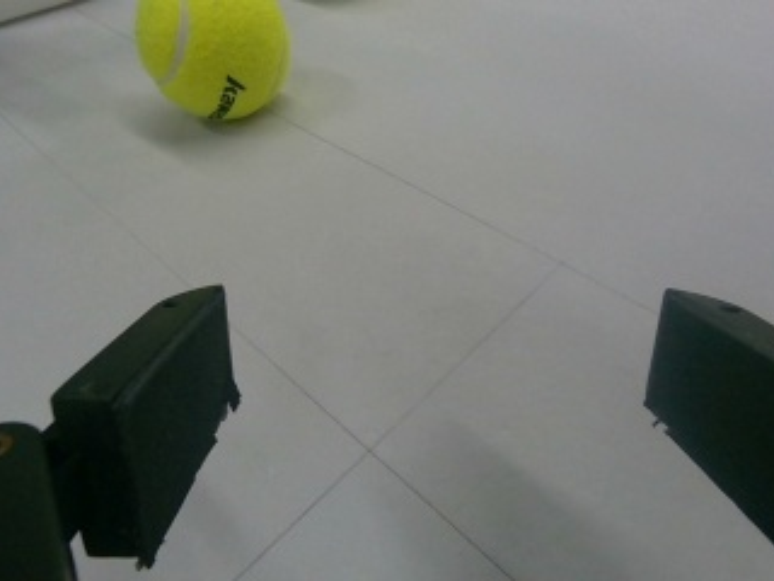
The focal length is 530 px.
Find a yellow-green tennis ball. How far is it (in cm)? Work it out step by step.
Pixel: (211, 42)
Edges: (141, 60), (286, 60)
Apparent span = 286 - 141 = 145 px
Actual span ≈ 6.2 cm
Distance = focal length × actual span / apparent span = 530 × 6.2 / 145 = 22.7 cm
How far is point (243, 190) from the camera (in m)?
0.219
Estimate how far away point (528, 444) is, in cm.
13.7
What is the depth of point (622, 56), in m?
0.289
